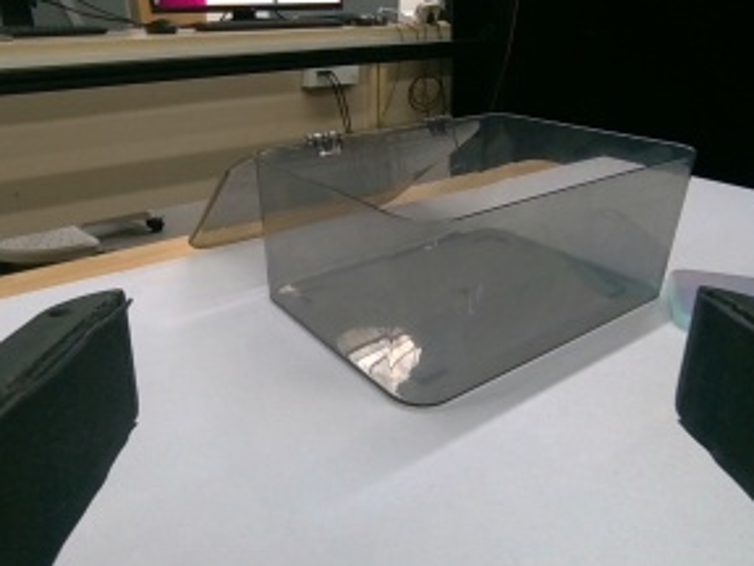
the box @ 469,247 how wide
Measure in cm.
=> Approximately 25.3 cm.
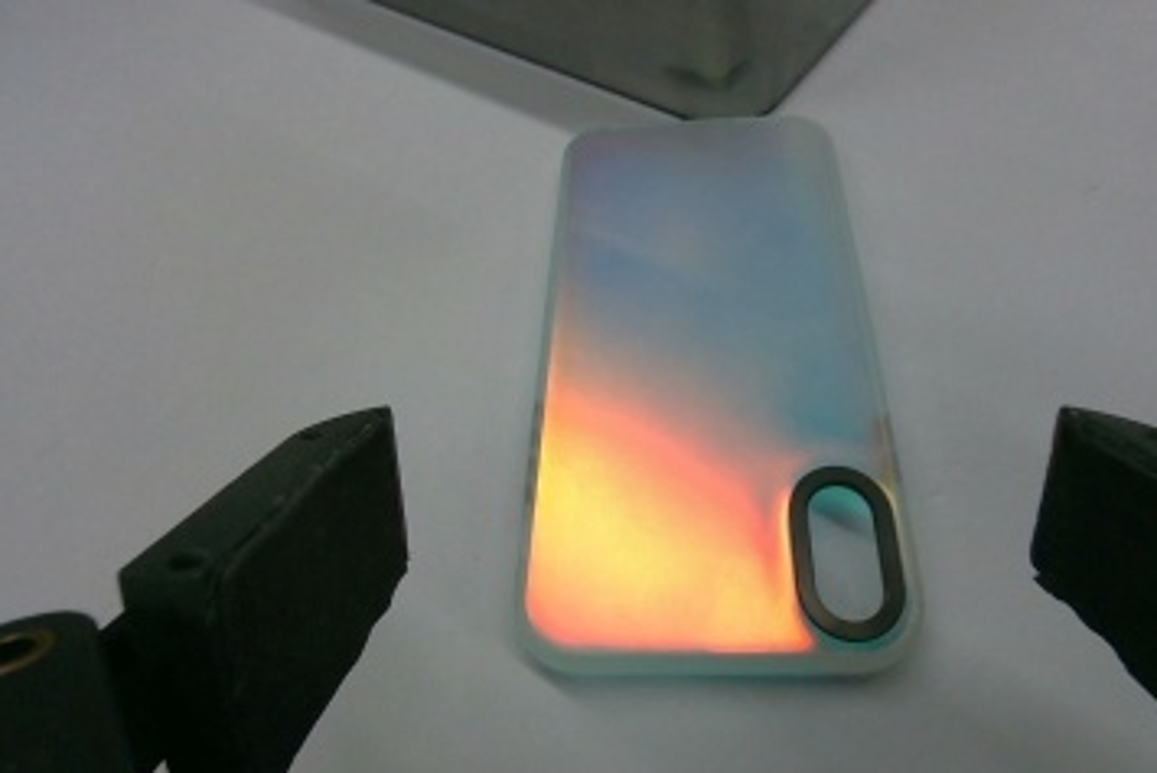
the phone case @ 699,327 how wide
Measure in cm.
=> Approximately 7.8 cm.
